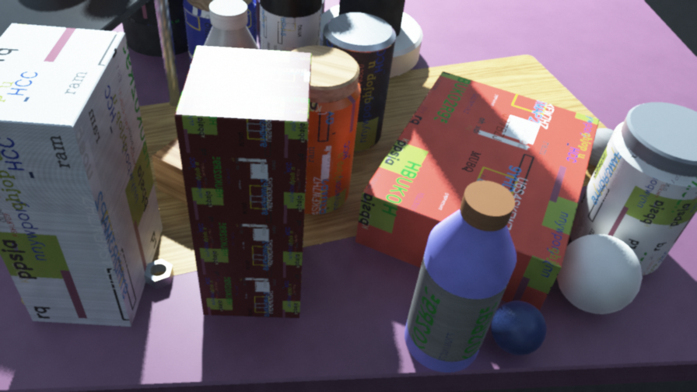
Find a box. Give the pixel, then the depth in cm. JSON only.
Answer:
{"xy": [246, 176], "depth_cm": 36.2}

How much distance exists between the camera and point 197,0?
0.62 meters

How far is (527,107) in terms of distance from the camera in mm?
588

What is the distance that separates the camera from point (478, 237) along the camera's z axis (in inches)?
14.23

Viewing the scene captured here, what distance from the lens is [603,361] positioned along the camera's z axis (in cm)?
46.0

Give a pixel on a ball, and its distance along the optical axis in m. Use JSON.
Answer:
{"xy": [518, 327], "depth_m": 0.433}

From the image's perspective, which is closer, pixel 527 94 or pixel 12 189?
pixel 12 189

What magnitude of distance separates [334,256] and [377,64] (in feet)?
0.57

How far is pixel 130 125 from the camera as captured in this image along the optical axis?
0.41 metres

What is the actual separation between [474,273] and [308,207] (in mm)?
201

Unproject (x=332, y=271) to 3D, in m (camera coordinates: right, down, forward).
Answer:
(-0.013, 0.063, 0.501)

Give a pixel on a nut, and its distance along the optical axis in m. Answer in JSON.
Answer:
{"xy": [157, 268], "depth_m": 0.483}

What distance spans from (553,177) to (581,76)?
0.30 meters

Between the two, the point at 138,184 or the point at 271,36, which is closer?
the point at 138,184

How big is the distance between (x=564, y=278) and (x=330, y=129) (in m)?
0.22

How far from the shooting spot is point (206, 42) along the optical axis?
0.51 meters

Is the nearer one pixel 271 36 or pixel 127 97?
pixel 127 97

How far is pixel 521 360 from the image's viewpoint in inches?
17.91

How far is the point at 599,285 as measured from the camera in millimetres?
452

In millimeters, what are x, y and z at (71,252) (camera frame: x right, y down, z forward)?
(-178, 36, 389)
